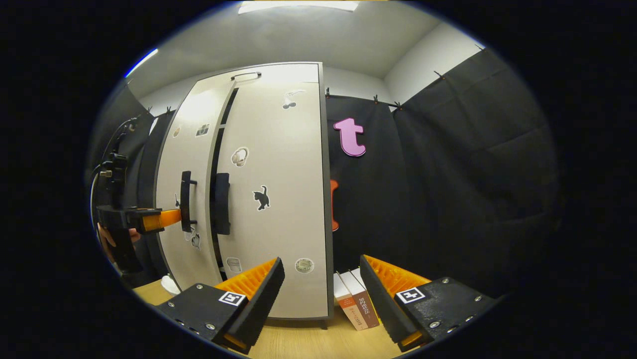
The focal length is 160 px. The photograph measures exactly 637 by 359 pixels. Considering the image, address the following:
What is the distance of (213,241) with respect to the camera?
29.3cm

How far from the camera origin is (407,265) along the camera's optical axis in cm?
75.5

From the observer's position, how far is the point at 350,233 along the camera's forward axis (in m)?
0.814

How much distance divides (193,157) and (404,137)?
1.142 meters

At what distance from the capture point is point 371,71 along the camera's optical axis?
5.300 feet

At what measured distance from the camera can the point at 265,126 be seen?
359mm

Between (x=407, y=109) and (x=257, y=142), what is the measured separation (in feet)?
3.554

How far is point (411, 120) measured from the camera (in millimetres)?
880

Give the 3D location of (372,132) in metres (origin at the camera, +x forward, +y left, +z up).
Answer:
(0.935, -0.347, 0.369)

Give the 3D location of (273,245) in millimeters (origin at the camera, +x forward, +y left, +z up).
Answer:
(313, 100, -153)

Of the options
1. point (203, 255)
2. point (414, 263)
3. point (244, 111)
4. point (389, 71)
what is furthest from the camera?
point (389, 71)

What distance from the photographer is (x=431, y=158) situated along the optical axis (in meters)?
0.740

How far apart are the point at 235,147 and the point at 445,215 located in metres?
0.952

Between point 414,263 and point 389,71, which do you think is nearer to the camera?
point 414,263

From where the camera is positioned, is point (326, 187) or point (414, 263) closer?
point (326, 187)

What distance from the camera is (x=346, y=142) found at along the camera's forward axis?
88.7 centimetres

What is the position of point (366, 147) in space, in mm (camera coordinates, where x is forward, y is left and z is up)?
(908, -283, 244)

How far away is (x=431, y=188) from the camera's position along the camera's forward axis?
0.729m

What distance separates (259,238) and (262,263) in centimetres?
6.8

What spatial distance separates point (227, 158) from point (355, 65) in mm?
2262

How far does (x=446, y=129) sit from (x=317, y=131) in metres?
0.770

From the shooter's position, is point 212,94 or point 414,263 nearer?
point 212,94

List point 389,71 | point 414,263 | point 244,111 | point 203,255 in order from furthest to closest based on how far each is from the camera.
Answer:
point 389,71 → point 414,263 → point 244,111 → point 203,255
